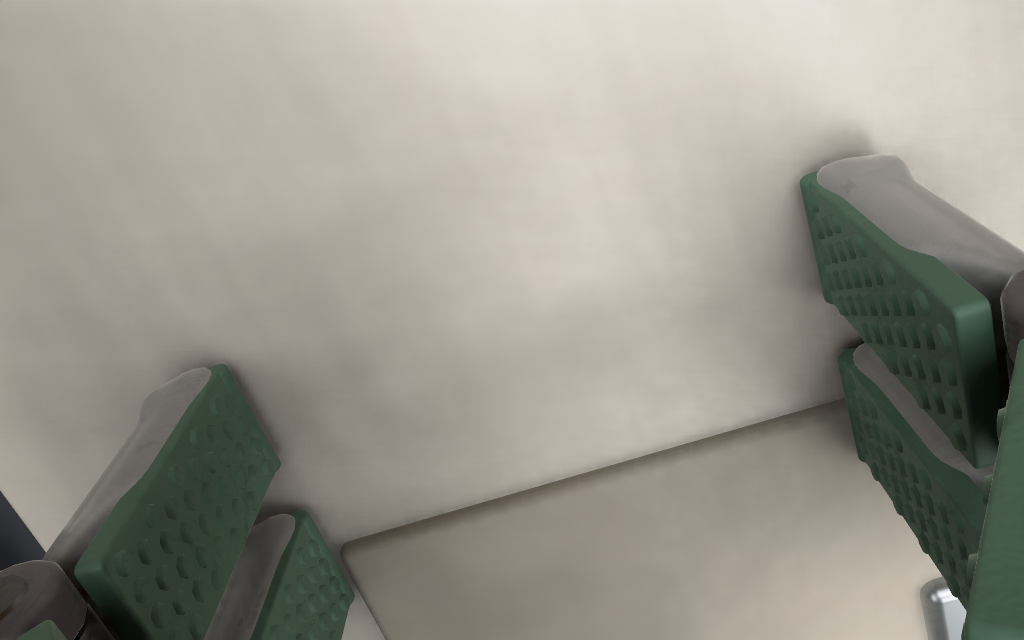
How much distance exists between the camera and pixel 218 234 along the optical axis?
131 mm

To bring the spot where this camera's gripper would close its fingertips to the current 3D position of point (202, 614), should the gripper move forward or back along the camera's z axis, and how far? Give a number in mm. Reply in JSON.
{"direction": "back", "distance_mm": 21}

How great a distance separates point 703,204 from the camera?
0.425ft

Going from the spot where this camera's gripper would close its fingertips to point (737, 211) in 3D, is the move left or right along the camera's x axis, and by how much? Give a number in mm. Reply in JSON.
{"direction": "right", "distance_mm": 27}

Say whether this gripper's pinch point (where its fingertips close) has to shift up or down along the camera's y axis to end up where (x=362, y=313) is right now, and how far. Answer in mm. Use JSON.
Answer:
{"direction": "up", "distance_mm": 19}

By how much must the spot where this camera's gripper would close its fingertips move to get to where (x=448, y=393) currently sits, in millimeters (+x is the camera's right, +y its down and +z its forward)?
(-17, -6, 8)

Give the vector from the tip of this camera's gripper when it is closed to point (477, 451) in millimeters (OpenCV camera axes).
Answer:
(-12, 4, 13)

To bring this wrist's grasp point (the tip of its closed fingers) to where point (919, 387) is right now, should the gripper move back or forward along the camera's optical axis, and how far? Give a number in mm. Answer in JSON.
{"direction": "back", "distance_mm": 32}

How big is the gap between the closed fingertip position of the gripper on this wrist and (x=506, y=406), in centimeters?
1.3

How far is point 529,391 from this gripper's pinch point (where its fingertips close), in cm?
1.1

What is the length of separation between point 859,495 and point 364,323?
0.283ft

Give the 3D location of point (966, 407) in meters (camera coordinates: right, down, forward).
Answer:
(0.046, 0.009, 0.090)

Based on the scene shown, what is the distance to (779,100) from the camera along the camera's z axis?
0.123 m

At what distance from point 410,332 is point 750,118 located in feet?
0.194

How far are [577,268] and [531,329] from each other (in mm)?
12

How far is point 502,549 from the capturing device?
0.153 meters

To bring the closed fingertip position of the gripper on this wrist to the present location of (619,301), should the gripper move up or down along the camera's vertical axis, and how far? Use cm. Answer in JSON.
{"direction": "up", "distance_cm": 2.1}

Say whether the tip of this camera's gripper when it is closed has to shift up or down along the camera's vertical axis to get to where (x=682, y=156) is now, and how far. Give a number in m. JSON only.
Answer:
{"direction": "up", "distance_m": 0.041}

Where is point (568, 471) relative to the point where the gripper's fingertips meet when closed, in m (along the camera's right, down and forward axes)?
(0.003, 0.007, 0.015)

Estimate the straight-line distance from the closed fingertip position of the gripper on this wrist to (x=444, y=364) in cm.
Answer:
2.1
